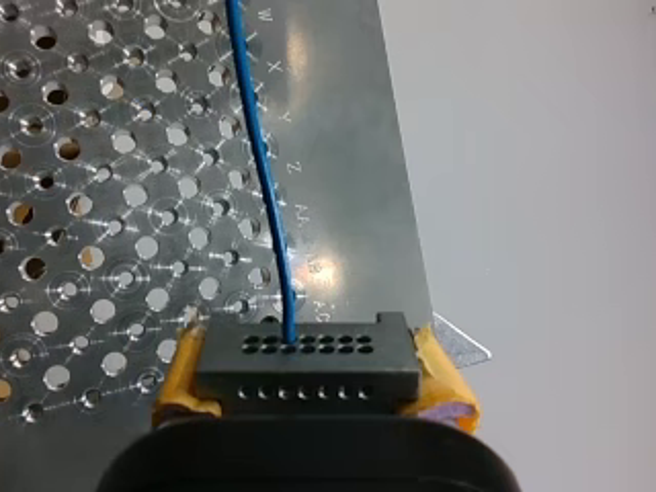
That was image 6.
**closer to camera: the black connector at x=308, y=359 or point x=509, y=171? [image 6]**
the black connector at x=308, y=359

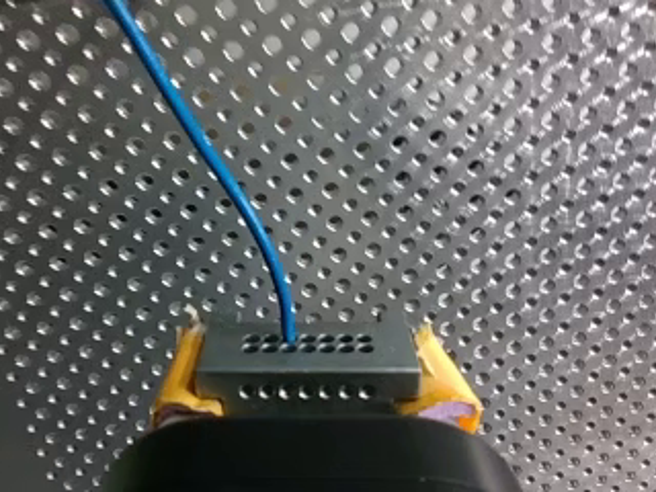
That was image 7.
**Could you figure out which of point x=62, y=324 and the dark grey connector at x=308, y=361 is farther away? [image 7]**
point x=62, y=324

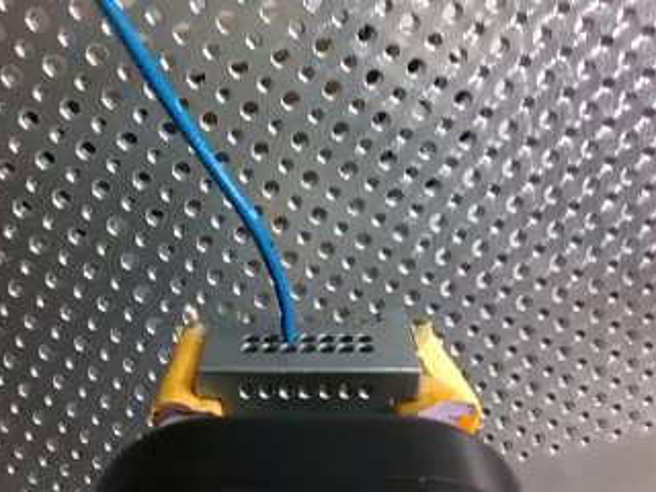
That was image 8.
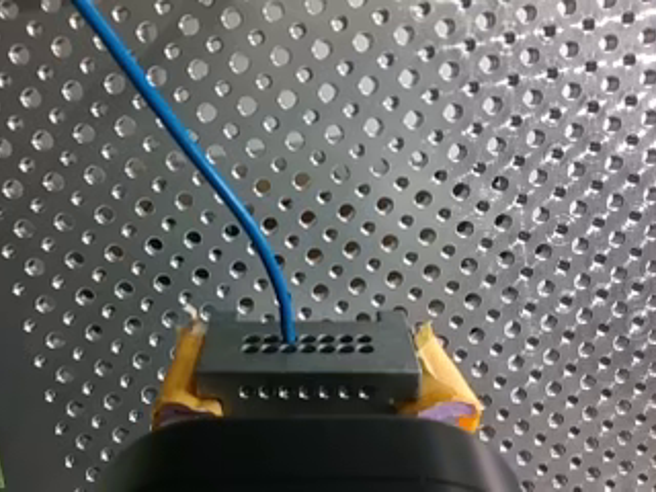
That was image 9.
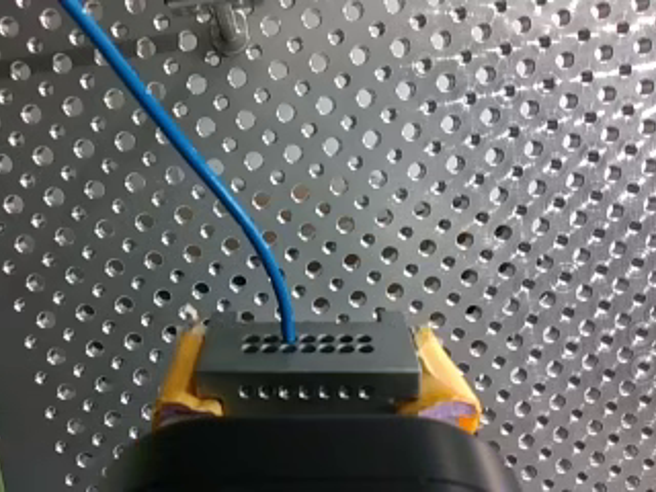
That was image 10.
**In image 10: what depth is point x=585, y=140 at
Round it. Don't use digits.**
thirty-two centimetres

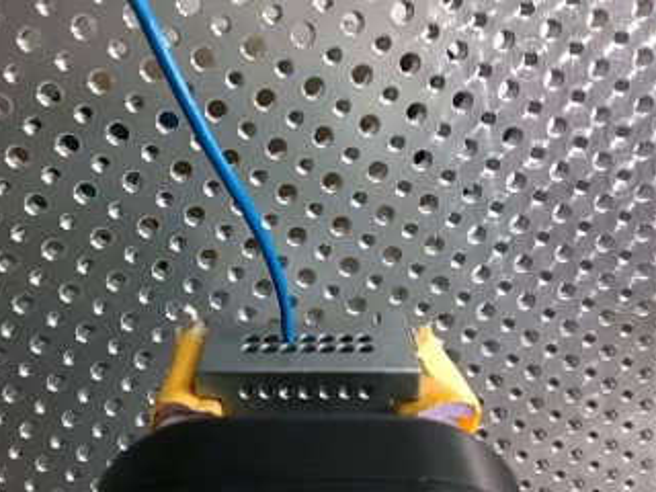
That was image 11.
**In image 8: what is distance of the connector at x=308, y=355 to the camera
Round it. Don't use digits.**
twelve centimetres

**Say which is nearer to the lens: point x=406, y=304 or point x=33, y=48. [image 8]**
point x=33, y=48

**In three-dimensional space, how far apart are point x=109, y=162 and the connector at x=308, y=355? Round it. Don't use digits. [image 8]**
twenty-two centimetres

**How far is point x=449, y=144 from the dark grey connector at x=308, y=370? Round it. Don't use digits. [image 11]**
eighteen centimetres

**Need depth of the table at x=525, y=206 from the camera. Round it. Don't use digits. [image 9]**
thirty-three centimetres

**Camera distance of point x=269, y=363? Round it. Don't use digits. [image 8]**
eleven centimetres

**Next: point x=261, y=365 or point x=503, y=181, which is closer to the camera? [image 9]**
point x=261, y=365

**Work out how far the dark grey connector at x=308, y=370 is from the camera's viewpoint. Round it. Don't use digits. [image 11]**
eleven centimetres

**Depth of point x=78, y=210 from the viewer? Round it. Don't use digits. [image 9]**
thirty centimetres

